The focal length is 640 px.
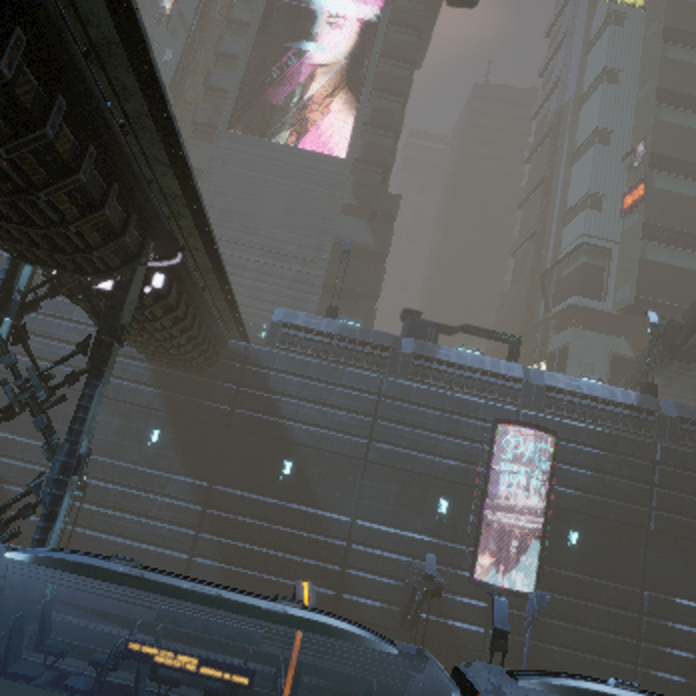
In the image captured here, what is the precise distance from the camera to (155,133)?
10.4 metres

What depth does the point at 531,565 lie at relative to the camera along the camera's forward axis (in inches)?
1066

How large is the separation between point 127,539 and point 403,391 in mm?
12762

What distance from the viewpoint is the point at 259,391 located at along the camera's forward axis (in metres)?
27.6

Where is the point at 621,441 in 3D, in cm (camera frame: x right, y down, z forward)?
(1158, 384, 2829)

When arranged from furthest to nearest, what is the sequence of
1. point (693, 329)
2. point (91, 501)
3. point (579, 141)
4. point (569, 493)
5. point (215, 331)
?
1. point (579, 141)
2. point (693, 329)
3. point (569, 493)
4. point (91, 501)
5. point (215, 331)

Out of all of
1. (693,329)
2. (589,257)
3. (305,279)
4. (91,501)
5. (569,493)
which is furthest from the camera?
(589,257)

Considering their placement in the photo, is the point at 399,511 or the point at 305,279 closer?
the point at 399,511

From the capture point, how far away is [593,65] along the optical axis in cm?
5750

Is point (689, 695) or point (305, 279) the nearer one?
point (689, 695)

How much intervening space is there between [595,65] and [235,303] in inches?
1980

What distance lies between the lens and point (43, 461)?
26122 millimetres

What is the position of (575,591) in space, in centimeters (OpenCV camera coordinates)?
(903, 960, 2704)

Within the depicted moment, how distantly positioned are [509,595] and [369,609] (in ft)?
17.7

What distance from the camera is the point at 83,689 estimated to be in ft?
31.3

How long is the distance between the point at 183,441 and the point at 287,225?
59.6 feet

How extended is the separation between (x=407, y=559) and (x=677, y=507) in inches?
455

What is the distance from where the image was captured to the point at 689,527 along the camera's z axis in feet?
91.5

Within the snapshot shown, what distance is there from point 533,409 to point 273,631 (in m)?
14.1

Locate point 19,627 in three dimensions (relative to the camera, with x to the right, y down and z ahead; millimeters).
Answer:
(-4957, 4145, 9816)

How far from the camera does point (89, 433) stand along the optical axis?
1428 centimetres

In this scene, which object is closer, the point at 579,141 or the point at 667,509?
the point at 667,509

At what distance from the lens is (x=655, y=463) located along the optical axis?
28.5 metres
